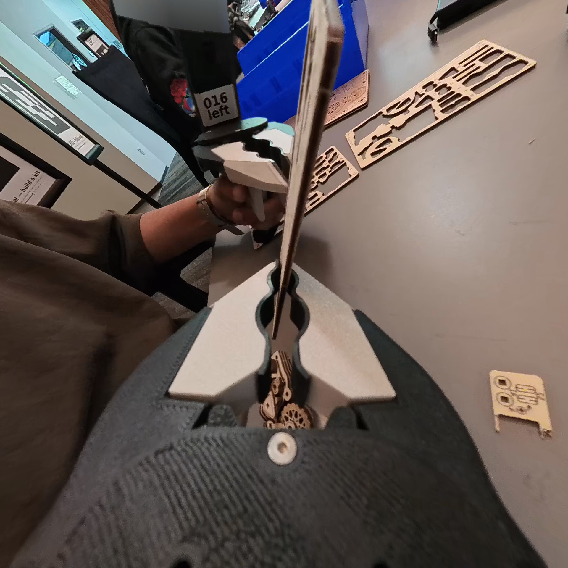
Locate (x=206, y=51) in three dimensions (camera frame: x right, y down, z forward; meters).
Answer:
(-0.065, -0.196, 0.201)

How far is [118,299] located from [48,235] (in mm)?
119

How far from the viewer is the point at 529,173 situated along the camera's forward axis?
0.182 metres

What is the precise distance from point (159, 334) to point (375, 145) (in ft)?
1.235

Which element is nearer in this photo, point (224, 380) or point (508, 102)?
point (224, 380)

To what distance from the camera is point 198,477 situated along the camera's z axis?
0.046 m

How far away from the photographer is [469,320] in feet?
0.532

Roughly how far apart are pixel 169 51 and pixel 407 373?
1177mm

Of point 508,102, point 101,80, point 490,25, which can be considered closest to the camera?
point 508,102

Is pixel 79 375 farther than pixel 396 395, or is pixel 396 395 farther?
pixel 79 375

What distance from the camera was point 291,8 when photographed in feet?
1.510

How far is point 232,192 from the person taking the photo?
245 mm

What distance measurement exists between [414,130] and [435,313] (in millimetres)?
219

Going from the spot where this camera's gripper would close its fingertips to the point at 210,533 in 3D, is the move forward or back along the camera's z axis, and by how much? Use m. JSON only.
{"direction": "back", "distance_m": 0.113}

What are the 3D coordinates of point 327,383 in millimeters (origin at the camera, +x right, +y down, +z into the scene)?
(12, 28, 67)

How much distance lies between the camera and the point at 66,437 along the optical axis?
21.8 centimetres

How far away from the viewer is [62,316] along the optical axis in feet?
0.891

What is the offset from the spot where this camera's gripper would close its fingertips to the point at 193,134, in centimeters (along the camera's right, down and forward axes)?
(-39.3, -63.5, 88.0)

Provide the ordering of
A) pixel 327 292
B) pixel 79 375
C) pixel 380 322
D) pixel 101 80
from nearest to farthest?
pixel 327 292 < pixel 380 322 < pixel 79 375 < pixel 101 80

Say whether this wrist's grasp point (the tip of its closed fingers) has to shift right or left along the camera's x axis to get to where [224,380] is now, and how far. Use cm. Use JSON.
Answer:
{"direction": "left", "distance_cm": 1.7}

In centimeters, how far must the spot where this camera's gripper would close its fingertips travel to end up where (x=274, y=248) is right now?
17.1

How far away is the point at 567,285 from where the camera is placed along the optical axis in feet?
0.467

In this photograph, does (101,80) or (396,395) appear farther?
(101,80)

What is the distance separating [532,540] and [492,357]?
0.083 m

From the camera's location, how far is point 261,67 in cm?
38.5

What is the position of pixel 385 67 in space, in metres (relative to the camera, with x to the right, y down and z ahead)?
(0.153, -0.328, 0.361)

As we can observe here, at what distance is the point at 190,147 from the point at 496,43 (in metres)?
1.110
